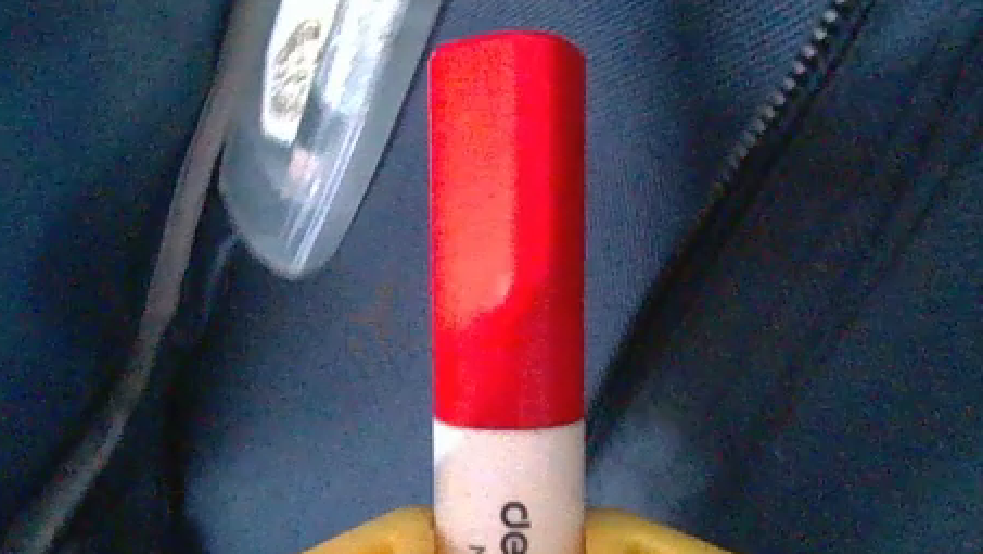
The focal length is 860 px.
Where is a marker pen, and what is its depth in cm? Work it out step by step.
Location: (504, 90)
Opposite edges: (435, 390), (583, 389)
Span in pixels = sqrt((583 - 435)**2 + (390 - 389)**2) = 148 px
True span ~ 1.5 cm
Distance = focal length * true span / span in pixels = 860 * 1.5 / 148 = 8.7 cm
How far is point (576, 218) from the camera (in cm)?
8.4
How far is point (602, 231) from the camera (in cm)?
11.8
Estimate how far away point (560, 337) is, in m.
0.083
